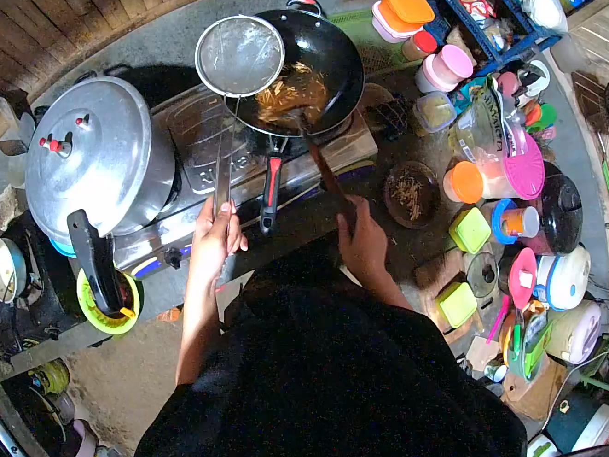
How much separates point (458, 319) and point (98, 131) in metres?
0.956

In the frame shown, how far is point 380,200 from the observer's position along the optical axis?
0.763 meters

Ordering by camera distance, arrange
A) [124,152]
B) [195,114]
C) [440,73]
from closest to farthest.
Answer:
1. [124,152]
2. [195,114]
3. [440,73]

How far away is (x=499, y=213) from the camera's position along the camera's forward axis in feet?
2.331

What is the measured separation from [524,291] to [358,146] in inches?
30.82

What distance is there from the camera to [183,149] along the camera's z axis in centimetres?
58.9

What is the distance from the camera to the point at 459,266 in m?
0.787

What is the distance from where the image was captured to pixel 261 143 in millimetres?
614

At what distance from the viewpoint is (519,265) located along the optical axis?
29.51 inches

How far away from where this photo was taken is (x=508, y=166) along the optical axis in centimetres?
61.7

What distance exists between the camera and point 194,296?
1.129 ft

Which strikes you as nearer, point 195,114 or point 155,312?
point 195,114

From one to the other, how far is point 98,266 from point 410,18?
100.0 centimetres

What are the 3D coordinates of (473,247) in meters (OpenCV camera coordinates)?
(0.502, 0.057, 0.730)

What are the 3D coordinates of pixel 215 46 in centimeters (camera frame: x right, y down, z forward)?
(-14.3, -30.1, 37.8)

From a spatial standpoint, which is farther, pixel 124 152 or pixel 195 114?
pixel 195 114

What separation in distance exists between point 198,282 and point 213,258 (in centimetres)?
3.8

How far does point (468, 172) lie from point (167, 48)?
0.905m

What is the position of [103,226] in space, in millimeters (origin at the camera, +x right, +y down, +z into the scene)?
(-315, -2, 363)

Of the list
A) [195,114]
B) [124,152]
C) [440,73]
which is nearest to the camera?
[124,152]

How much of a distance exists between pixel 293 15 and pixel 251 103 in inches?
11.10

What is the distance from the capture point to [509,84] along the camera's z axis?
576mm
